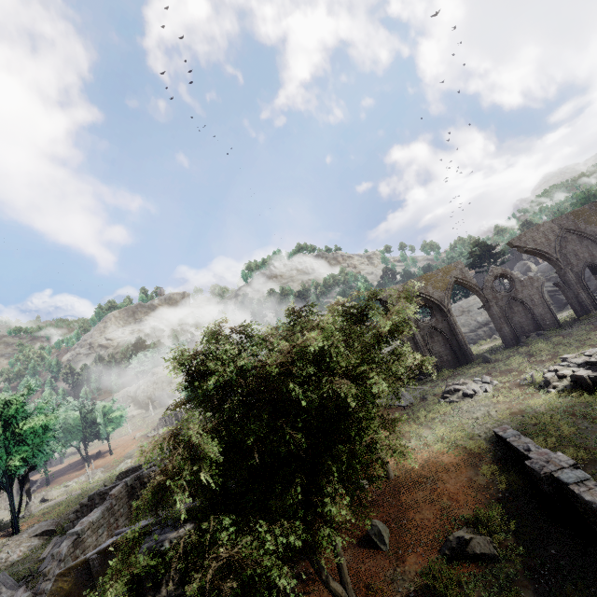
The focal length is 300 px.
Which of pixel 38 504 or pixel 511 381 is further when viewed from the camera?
pixel 38 504

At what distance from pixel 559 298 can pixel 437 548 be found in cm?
4342

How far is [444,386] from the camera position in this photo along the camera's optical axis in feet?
80.1

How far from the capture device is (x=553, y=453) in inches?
452

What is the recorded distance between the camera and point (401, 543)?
11555 mm

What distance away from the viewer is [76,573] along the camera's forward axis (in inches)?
462

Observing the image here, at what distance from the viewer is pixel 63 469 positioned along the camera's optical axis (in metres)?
55.7

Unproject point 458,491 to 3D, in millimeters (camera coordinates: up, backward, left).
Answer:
(-8490, -13156, -7051)

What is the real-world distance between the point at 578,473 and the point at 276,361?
10.9 metres

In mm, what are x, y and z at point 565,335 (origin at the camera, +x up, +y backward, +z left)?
(-3152, -25531, -22858)

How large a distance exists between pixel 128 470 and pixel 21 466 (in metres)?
8.49

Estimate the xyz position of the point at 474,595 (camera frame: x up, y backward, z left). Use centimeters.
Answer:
(-870, -874, -515)

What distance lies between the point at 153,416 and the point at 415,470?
3012 inches

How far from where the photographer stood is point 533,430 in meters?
15.1

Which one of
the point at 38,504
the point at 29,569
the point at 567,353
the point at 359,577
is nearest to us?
the point at 359,577

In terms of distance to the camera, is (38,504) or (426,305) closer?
(426,305)

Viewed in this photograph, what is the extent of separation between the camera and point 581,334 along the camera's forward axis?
2419 cm

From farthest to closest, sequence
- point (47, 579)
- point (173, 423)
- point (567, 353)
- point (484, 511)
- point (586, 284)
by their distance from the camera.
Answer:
point (173, 423) > point (586, 284) > point (567, 353) > point (47, 579) > point (484, 511)

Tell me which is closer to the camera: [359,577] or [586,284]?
[359,577]

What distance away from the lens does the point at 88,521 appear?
16609 mm

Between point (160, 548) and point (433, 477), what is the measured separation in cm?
1277

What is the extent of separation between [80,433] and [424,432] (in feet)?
192

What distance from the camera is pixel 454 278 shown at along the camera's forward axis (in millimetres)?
30734
